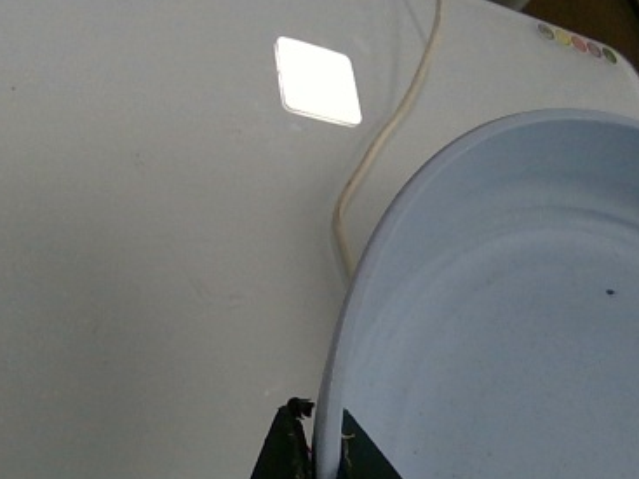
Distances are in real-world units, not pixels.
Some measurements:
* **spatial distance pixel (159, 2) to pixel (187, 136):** 13 centimeters
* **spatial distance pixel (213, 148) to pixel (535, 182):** 34 centimeters
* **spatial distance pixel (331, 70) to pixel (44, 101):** 25 centimeters
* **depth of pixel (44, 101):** 42 centimeters
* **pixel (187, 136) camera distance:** 47 centimeters
